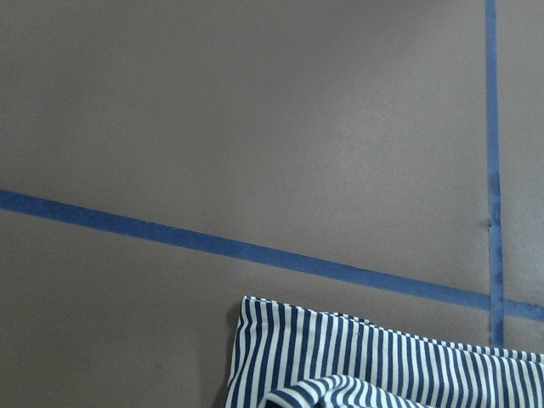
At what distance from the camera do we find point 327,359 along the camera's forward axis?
207 mm

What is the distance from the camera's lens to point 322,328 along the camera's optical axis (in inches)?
8.29

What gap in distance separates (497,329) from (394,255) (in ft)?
0.27

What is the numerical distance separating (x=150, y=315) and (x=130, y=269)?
27mm

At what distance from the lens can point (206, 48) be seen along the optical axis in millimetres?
259

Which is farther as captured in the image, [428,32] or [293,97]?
[428,32]

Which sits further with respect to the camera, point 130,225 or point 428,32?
point 428,32

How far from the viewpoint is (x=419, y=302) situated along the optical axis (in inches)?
9.50

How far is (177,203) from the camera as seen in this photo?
225 mm

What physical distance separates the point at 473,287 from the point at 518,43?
215mm

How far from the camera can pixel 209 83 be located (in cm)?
25.2

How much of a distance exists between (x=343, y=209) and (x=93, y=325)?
0.15 m

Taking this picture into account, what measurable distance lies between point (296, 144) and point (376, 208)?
66mm

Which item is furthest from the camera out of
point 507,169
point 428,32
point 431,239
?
point 428,32

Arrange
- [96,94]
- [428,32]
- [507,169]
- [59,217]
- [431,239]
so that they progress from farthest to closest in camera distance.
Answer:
[428,32]
[507,169]
[431,239]
[96,94]
[59,217]

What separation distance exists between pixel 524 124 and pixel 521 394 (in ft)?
0.64

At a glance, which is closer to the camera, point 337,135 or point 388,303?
point 388,303

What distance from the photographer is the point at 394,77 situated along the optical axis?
11.27 inches

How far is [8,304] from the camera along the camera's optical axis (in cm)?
19.3

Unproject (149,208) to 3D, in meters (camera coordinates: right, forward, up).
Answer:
(-0.069, 0.221, -0.001)

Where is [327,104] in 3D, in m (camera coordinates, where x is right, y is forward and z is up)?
(0.037, 0.267, 0.069)

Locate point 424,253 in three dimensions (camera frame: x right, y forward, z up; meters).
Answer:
(0.097, 0.251, -0.030)

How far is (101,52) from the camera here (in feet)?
0.79
